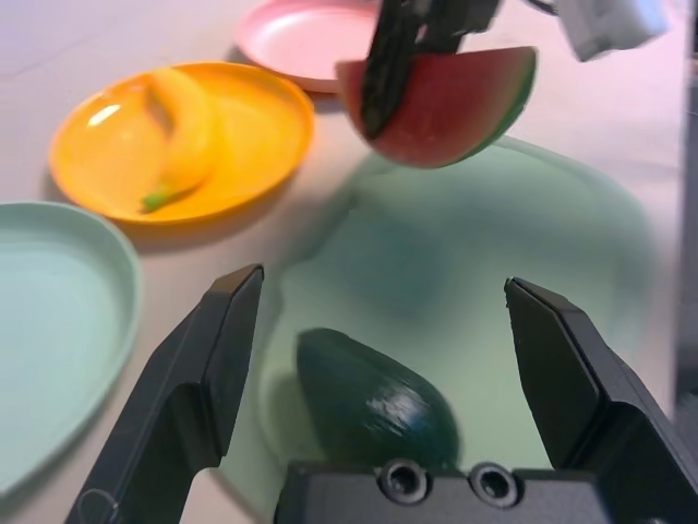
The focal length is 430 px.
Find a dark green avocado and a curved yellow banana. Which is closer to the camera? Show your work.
Dark green avocado: pixel (376, 414), depth ≈ 16.4 cm
Curved yellow banana: pixel (190, 108), depth ≈ 35.4 cm
Comparison: 16.4 < 35.4
Closer to the camera: dark green avocado
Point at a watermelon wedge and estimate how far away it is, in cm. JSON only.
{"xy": [464, 98], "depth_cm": 20.4}
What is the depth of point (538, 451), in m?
0.214
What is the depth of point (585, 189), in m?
0.328
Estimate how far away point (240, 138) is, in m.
0.370
